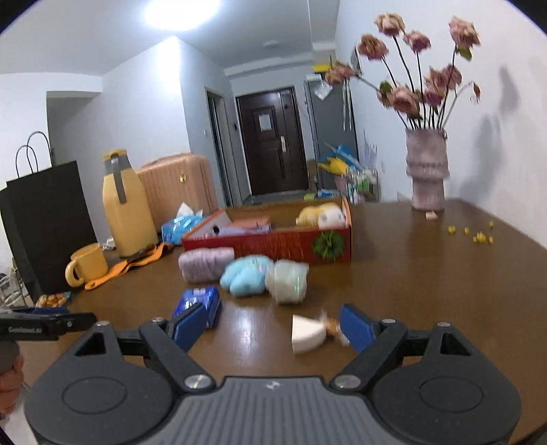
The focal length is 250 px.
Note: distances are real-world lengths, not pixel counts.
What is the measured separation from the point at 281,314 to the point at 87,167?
13.853 ft

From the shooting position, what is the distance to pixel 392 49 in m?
1.005

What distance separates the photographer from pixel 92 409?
0.120 feet

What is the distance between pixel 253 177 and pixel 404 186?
12.986 feet

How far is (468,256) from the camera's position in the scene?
1.237 feet

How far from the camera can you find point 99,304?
1.408 ft

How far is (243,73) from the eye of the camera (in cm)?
409.6

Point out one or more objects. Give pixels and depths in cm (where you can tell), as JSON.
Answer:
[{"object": "tissue pack", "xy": [197, 298]}, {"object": "white wedge sponge", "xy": [307, 334], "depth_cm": 26.7}]

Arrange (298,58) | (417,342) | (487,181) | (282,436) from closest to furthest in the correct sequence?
(282,436), (417,342), (487,181), (298,58)

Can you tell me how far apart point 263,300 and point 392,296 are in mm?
193

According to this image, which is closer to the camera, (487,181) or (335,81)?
(335,81)

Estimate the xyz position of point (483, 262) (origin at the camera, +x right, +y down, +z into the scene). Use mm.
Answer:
(381, 28, 346)

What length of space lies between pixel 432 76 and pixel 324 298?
57.8cm

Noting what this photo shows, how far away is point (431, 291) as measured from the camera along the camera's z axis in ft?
1.046

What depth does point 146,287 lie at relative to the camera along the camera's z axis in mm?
479

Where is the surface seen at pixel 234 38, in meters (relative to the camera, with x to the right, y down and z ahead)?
(-0.579, -3.009, 2.722)

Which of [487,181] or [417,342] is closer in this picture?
[417,342]

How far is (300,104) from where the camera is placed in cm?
433.9
